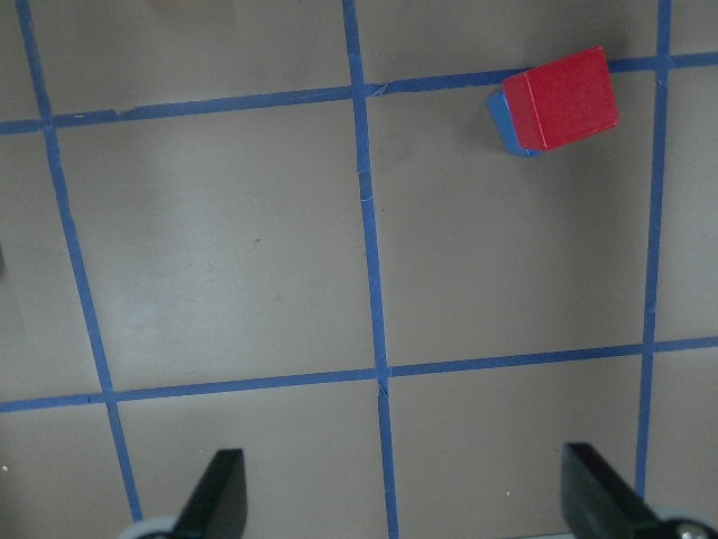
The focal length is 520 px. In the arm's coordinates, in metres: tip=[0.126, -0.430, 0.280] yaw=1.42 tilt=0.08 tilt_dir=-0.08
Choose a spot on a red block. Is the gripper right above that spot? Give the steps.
Red block: at (562, 97)
Going straight down, the gripper lands at: (373, 274)
Offset right in the picture ≈ 0.116 m
Offset up in the picture ≈ 0.128 m
Picture right, in the arm's axes = (cos(yaw), sin(yaw)) = (cos(1.42), sin(1.42)) = (0.150, 0.989)
Picture up, in the arm's axes = (-sin(yaw), cos(yaw)) = (-0.989, 0.150)
Move = offset right × picture right + offset up × picture up = 0.116 × (0.150, 0.989) + 0.128 × (-0.989, 0.150) = (-0.109, 0.134) m
New position = tip + move = (0.126, -0.430) + (-0.109, 0.134) = (0.017, -0.296) m
Distance to move = √((-0.109)² + 0.134²) = 0.173 m
Lined up (within 0.02 m)? 0.173 ≥ 0.02, so no
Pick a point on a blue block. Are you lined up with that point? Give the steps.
Blue block: at (503, 122)
Going straight down, the gripper lands at: (373, 274)
Offset right in the picture ≈ 0.098 m
Offset up in the picture ≈ 0.119 m
Picture right, in the arm's axes = (cos(yaw), sin(yaw)) = (cos(1.42), sin(1.42)) = (0.150, 0.989)
Picture up, in the arm's axes = (-sin(yaw), cos(yaw)) = (-0.989, 0.150)
Move = offset right × picture right + offset up × picture up = 0.098 × (0.150, 0.989) + 0.119 × (-0.989, 0.150) = (-0.103, 0.115) m
New position = tip + move = (0.126, -0.430) + (-0.103, 0.115) = (0.023, -0.315) m
Distance to move = √((-0.103)² + 0.115²) = 0.154 m
Lined up (within 0.02 m)? 0.154 ≥ 0.02, so no
